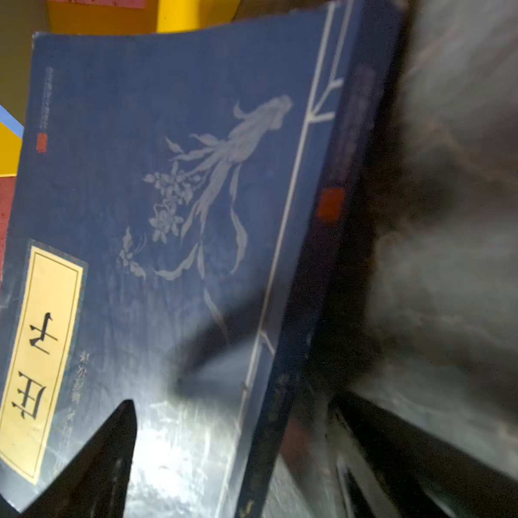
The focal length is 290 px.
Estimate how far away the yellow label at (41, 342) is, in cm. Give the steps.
True size ~ 9.1 cm
Opposite edges: (16, 472), (58, 256)
Apparent size = sqrt((58 - 16)**2 + (472 - 256)**2) = 220 px
Distance from the camera = focal length * true size / apparent size = 290 * 9.1 / 220 = 12.0 cm
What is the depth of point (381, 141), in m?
0.066
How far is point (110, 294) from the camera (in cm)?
10.7
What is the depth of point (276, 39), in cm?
7.0
